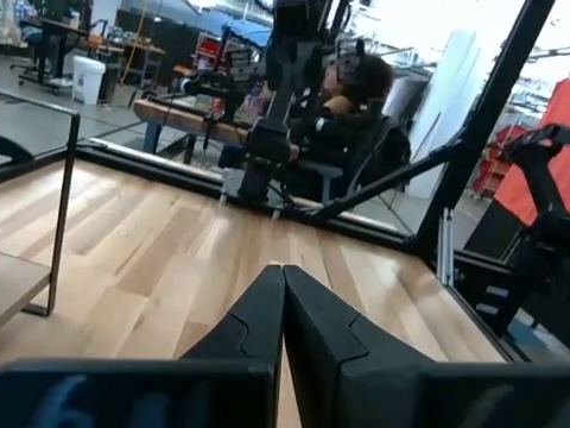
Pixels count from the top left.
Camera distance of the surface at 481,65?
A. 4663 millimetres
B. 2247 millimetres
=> A.
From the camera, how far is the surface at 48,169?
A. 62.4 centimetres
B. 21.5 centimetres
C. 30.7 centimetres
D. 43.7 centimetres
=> A.
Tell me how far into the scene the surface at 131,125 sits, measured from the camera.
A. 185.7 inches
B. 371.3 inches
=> A.
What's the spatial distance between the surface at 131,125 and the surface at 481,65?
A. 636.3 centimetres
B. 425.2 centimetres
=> B.
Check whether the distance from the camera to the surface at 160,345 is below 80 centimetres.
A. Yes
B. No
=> A.
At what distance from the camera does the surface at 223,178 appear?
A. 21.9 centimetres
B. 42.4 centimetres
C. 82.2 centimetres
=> C.
